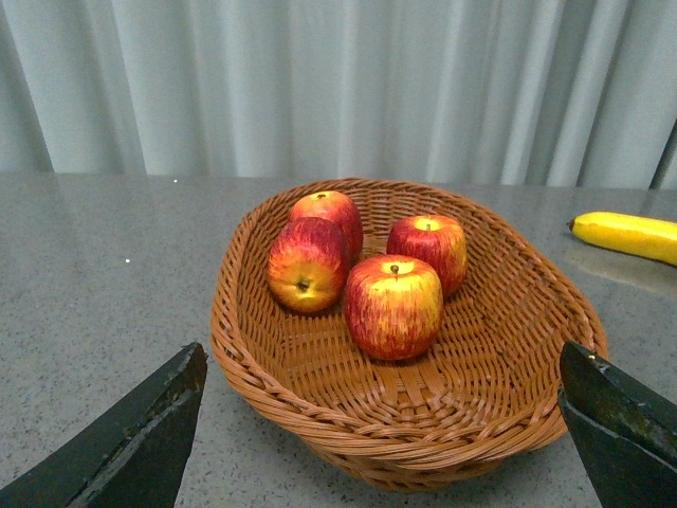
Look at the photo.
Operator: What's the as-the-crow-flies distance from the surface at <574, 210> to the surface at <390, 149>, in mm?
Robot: 285 mm.
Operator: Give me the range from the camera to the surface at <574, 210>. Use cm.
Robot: 58.3 cm.
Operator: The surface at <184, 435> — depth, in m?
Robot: 0.088 m.
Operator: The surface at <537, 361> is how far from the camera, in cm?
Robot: 26.9 cm.
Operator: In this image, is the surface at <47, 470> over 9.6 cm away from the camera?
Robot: No.
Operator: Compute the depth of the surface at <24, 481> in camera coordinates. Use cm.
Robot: 6.1 cm.
